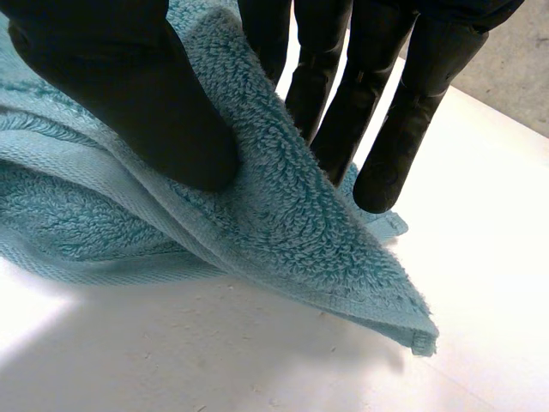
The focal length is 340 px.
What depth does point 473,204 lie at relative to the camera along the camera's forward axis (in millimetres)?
273

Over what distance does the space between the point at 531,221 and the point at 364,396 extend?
251mm

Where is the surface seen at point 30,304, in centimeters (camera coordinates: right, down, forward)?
(-8.0, 3.4, 11.2)

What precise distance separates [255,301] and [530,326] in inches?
6.54

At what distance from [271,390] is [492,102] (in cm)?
61.1

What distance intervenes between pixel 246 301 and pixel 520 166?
0.397m

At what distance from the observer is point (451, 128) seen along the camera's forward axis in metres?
0.419

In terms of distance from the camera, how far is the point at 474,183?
1.001 feet

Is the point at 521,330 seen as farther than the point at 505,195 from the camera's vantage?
No

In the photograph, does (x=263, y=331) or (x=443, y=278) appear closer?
(x=263, y=331)

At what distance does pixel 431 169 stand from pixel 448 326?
0.537 feet

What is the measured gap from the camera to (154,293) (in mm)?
128

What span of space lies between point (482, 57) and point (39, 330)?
644mm

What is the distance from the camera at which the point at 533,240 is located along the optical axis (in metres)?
0.264

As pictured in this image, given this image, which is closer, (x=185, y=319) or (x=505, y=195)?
(x=185, y=319)

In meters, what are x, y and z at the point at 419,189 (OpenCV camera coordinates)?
(0.115, -0.011, 0.261)

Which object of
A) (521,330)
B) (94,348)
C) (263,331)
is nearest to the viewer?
(94,348)

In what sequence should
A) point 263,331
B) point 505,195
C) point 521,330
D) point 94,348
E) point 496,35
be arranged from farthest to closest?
point 496,35 > point 505,195 > point 521,330 > point 263,331 > point 94,348

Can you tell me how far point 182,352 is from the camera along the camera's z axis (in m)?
0.118

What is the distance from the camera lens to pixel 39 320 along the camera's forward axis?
11.0 centimetres

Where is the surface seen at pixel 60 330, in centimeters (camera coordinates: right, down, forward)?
(-6.9, 4.2, 11.0)

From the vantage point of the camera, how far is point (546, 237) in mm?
275

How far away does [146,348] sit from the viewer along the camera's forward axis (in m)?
0.115
